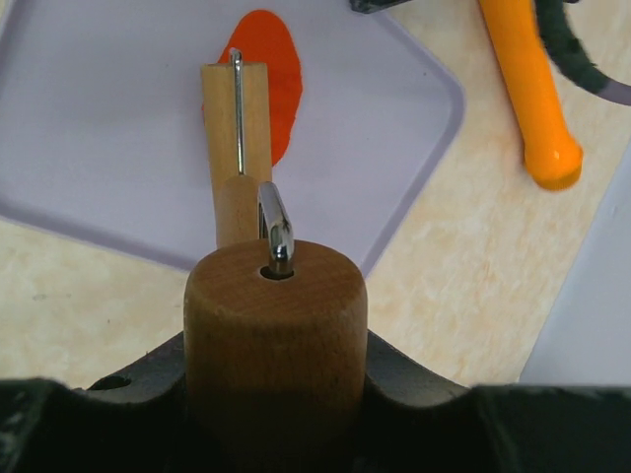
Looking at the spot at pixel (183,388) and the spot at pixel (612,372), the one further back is the spot at pixel (612,372).
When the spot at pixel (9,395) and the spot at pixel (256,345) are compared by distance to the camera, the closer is the spot at pixel (9,395).
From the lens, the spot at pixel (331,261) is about 3.5in away.
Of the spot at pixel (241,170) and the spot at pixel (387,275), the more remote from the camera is the spot at pixel (387,275).
